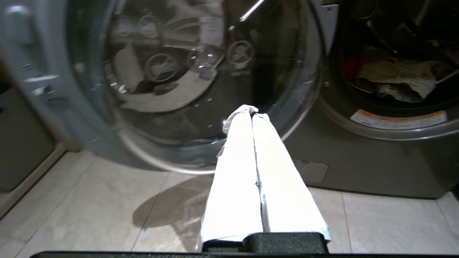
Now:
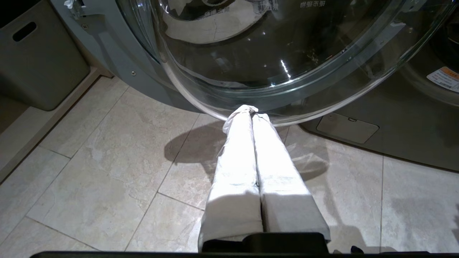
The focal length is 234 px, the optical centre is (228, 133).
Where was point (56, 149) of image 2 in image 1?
[11, 234]
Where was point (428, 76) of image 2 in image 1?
[351, 118]
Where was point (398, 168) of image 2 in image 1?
[357, 201]
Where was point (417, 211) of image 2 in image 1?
[382, 240]
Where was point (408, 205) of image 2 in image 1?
[373, 236]
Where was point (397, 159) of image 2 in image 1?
[354, 194]
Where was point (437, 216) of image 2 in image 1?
[400, 242]
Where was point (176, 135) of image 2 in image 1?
[145, 200]
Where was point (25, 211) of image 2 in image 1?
out of view
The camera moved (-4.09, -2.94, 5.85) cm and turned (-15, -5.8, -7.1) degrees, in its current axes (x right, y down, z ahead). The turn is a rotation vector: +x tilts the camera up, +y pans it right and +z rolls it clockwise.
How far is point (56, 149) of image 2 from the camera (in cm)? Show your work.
Same point in image 1: (11, 234)
Lens distortion: small
With the camera's turn undone = (11, 234) rotated by (15, 5.8, 7.1) degrees = (56, 140)
Shift in y = 140 − 149 = -9 px, too small to triangulate
Depth by eye ≈ 82.7 cm
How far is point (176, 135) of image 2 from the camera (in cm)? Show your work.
Same point in image 1: (145, 200)
Lens distortion: small
With the camera's turn undone = (145, 200) rotated by (15, 5.8, 7.1) degrees = (170, 128)
Shift in y = 128 − 135 = -7 px, too small to triangulate
Depth by eye ≈ 85.1 cm
